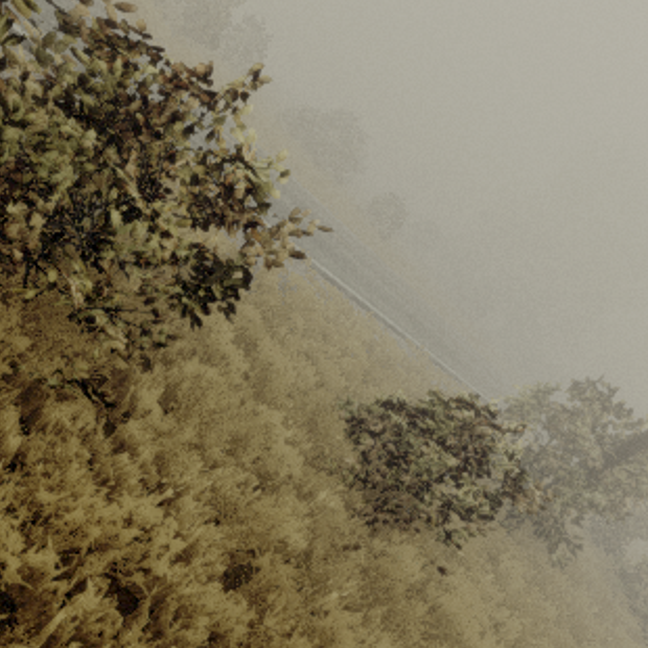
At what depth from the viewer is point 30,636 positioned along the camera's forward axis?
3426 mm

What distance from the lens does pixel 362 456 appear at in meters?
9.10

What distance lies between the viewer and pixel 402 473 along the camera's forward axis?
8571 millimetres

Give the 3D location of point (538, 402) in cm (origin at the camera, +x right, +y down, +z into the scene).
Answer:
(449, 162, 1628)

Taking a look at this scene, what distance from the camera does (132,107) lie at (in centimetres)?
391

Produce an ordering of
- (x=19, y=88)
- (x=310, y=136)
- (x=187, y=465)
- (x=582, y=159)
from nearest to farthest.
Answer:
(x=19, y=88)
(x=187, y=465)
(x=310, y=136)
(x=582, y=159)

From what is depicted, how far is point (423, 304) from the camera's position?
3203 cm

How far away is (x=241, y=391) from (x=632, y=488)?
11.4 m

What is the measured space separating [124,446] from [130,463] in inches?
15.6

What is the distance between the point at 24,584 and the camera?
3.28 meters

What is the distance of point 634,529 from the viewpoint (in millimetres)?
23903

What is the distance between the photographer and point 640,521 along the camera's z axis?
24.2m

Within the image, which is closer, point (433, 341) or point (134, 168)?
point (134, 168)

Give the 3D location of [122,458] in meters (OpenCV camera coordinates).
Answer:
(-1.49, 0.97, 4.77)

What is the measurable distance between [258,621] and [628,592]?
2135cm

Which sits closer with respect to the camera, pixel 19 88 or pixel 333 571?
pixel 19 88

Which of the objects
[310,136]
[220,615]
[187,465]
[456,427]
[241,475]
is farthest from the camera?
[310,136]

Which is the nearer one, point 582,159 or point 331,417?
point 331,417

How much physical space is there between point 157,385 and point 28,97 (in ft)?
9.88

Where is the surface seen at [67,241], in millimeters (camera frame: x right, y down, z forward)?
(-1814, -584, 4431)

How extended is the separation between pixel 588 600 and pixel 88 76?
1497 cm
